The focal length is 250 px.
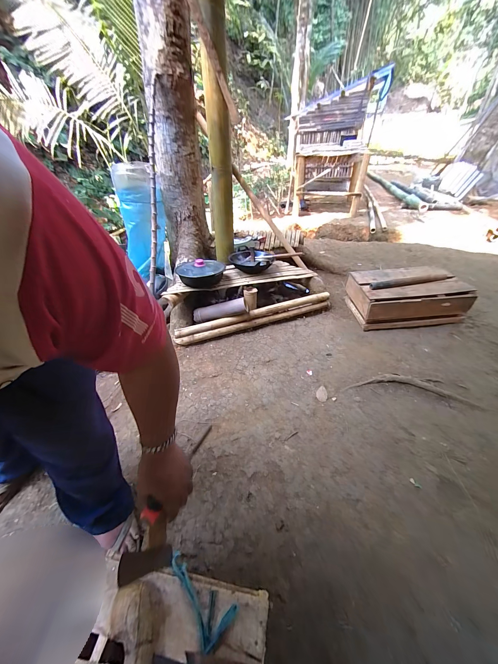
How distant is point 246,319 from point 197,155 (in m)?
0.956

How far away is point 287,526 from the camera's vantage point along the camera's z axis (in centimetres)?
71.9

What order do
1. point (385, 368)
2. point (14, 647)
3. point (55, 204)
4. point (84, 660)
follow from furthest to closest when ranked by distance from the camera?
point (385, 368) > point (14, 647) > point (84, 660) > point (55, 204)

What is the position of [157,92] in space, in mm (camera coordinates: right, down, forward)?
(-432, -1132, 1158)

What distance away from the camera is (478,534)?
0.698 metres

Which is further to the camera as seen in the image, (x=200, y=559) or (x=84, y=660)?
(x=200, y=559)

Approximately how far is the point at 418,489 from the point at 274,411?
525mm

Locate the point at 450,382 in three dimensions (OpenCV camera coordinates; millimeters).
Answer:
(881, 223, 1073)

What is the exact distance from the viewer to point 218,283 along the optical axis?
131.5cm

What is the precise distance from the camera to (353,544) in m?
0.683

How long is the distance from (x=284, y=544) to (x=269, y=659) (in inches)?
7.96

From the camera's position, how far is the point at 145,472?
437 mm

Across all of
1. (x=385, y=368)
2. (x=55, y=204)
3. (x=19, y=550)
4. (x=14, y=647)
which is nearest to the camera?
(x=55, y=204)

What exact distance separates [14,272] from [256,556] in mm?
862

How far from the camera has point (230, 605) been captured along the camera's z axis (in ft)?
1.506

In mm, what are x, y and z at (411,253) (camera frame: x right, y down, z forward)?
(1471, -712, 2216)

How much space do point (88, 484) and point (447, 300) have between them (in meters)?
1.652

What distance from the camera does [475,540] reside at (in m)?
0.689

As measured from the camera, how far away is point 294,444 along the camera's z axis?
2.949ft

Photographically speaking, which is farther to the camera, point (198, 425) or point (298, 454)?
point (198, 425)

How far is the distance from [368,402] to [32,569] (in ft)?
4.137

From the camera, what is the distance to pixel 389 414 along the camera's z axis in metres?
0.994

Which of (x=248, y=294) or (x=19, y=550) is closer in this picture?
(x=19, y=550)
